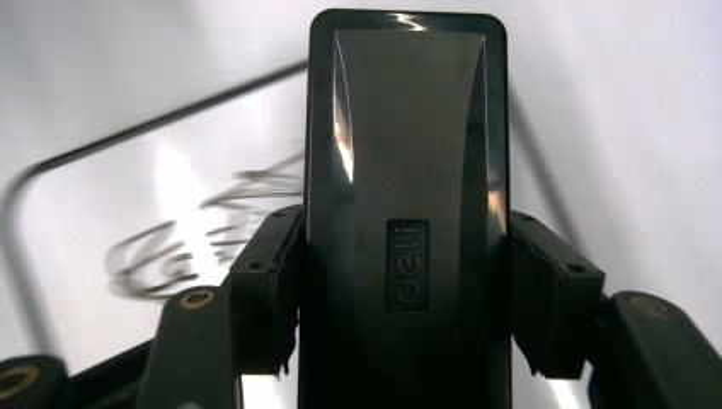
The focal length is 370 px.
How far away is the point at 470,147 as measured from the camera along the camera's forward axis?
7.9 centimetres

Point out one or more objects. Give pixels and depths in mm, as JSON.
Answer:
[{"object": "black eraser", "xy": [407, 205], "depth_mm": 78}]

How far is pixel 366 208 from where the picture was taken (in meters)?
0.078

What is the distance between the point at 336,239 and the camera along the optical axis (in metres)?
0.077

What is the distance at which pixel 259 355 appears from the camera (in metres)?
0.065

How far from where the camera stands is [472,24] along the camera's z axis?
8.1 cm

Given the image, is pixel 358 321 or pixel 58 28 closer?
pixel 358 321

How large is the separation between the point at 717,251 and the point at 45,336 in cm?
22.3

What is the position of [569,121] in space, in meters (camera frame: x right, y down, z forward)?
(0.073, -0.029, 0.128)

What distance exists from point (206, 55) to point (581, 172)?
0.440 feet

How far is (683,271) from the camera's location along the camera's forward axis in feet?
0.412

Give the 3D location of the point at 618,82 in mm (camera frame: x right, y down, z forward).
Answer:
(92, -43, 130)

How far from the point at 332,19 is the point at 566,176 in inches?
3.72

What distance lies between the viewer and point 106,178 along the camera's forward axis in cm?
11.8

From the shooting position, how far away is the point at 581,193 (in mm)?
126

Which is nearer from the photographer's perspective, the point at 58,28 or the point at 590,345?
the point at 590,345

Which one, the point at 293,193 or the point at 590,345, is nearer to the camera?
the point at 590,345

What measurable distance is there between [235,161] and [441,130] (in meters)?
0.070
